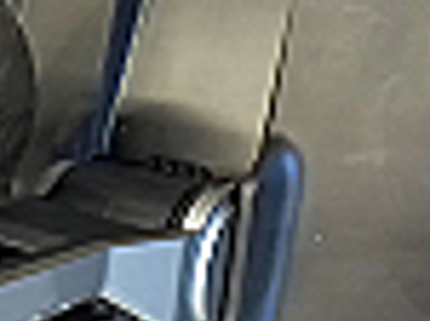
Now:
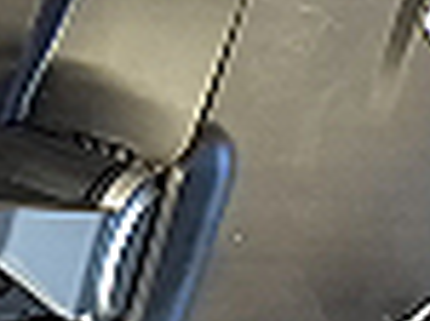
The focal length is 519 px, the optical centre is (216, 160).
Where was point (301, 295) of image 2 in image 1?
[384, 287]
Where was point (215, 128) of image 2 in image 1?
[279, 139]
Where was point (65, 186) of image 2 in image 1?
[150, 214]
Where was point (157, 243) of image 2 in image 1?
[239, 257]
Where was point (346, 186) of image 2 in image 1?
[416, 176]
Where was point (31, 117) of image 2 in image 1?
[114, 150]
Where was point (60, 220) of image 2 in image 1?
[147, 253]
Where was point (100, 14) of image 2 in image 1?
[161, 45]
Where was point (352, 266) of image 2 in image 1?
out of view
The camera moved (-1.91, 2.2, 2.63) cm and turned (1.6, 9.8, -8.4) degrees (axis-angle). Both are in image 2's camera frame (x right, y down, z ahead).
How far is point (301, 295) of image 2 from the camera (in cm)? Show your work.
In image 1: (384, 287)
Lens distortion: small
Without the rotation = (384, 287) rotated by (-1.6, -9.8, 8.4) degrees = (271, 314)
Parallax in x = 271 − 301 = -30 px
Pixels from centre = 271 − 216 = 55 px
Depth = (focal length × move right − pixels from centre × move ahead) / parallax = (519 × (-1.91) − 55 × 2.63) / (-30) = (-991.29 − 144.65) / (-30) = -1135.94 / (-30) = 37.9 cm
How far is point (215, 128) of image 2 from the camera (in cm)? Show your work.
In image 1: (279, 139)
Lens distortion: small
Without the rotation = (279, 139) rotated by (-1.6, -9.8, 8.4) degrees = (192, 156)
Parallax in y = 156 − 128 = 28 px
Pixels from centre = 156 − 160 = -4 px
Depth = (focal length × move down − pixels from centre × move ahead) / parallax = (519 × 2.2 − (-4) × 2.63) / 28 = (1141.8 − (-10.52)) / 28 = 1152.32 / 28 = 41.2 cm
